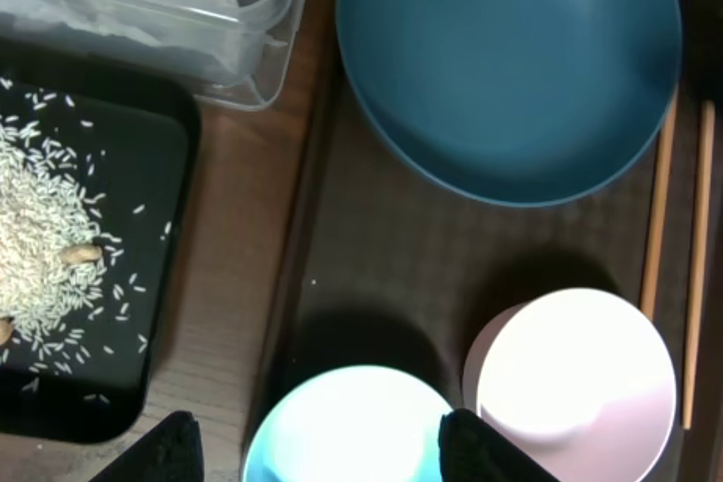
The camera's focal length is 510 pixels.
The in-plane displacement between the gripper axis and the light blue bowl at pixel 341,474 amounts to 1.5 centimetres right and 17.3 centimetres down.
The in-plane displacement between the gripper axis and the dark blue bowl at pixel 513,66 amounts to 12.6 centimetres right and 3.8 centimetres up.
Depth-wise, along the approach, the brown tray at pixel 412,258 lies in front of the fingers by 21.0 centimetres.
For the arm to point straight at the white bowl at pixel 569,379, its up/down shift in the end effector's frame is 13.7 centimetres down.
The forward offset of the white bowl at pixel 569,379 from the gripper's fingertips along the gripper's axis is 18.3 centimetres.
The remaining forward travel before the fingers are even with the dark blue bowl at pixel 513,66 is 27.6 centimetres.
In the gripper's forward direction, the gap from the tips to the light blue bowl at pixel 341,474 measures 14.0 centimetres.
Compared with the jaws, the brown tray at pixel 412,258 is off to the right.
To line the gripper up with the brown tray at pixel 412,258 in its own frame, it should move 5.9 centimetres right and 6.6 centimetres down.
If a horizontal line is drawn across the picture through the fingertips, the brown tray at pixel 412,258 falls above it.
